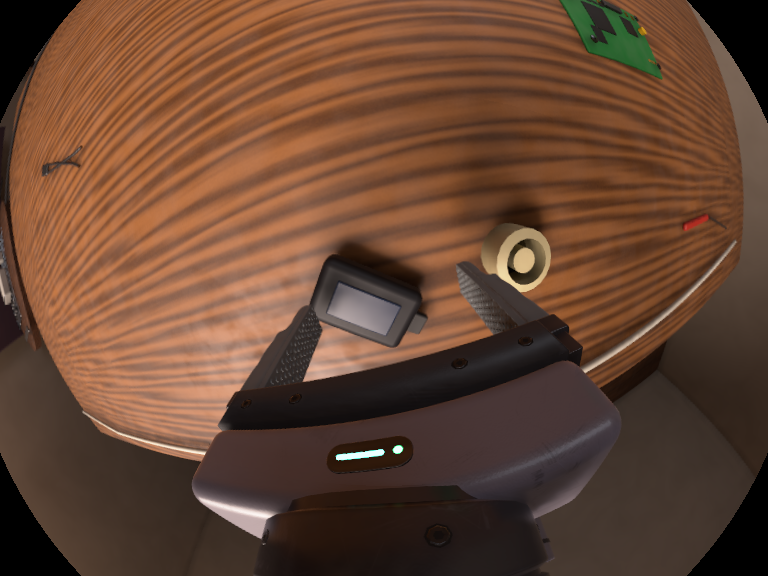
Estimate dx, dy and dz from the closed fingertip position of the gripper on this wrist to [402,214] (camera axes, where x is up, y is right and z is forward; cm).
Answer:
(7.1, 1.4, 2.2)

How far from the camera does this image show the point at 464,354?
0.068m

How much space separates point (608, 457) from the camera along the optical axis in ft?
3.467

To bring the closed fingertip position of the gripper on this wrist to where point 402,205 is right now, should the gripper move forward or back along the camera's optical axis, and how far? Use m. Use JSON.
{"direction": "forward", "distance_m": 0.020}

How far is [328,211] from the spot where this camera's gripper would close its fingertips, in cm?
9.1

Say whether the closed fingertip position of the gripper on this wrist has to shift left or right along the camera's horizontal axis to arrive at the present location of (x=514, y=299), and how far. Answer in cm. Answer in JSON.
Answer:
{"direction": "right", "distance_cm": 5.9}

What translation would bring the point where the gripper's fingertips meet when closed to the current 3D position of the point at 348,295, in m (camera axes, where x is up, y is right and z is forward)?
(0.002, -0.030, 0.016)

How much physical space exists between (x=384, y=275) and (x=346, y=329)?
2.26 inches

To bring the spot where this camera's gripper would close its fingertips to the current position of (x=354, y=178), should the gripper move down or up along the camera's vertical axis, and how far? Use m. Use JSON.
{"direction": "up", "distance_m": 0.100}

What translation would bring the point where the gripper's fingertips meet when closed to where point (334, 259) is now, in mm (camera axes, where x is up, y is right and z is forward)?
(31, -41, 13)

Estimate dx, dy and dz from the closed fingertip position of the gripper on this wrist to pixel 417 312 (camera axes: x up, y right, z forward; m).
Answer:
(-0.014, 0.028, 0.039)

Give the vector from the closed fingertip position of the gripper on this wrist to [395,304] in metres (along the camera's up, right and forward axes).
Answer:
(-0.005, 0.008, 0.019)

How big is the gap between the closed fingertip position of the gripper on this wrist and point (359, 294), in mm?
27

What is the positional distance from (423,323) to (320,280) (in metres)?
0.099

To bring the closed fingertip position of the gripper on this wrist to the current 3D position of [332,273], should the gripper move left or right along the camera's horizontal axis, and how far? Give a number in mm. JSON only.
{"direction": "left", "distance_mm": 43}

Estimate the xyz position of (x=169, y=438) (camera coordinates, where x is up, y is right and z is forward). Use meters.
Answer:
(-0.342, -0.487, 0.349)

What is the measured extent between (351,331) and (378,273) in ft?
0.184

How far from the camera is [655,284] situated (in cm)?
23.5

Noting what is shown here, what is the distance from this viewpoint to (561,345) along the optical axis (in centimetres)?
5.6

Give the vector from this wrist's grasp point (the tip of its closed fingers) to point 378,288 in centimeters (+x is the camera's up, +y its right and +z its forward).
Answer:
(0.8, -0.6, 1.7)
